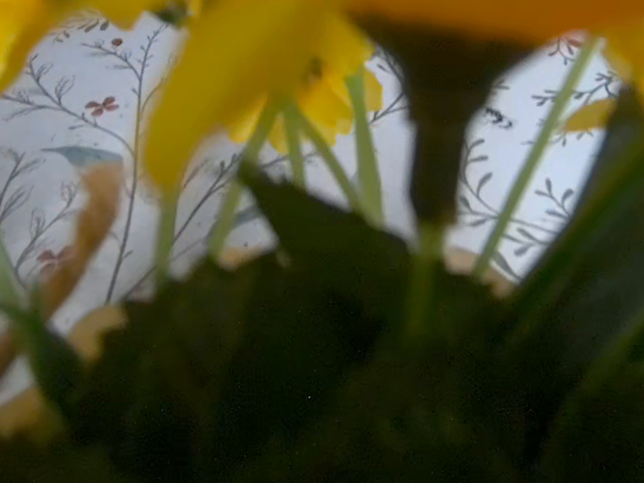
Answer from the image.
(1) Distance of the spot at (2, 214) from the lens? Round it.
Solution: Looks like 8 in.
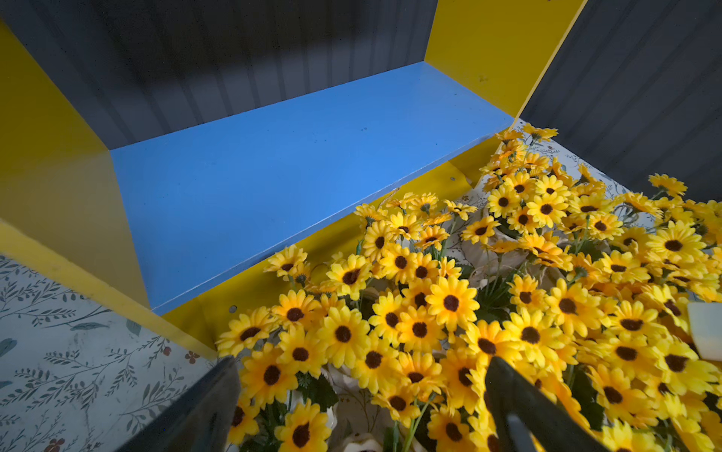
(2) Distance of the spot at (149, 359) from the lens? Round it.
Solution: Looks like 12 in.
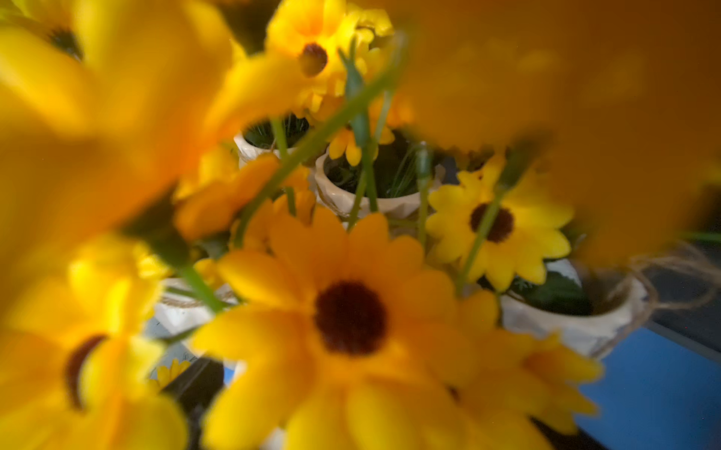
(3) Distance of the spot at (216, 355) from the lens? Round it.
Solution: Looks like 2 in.
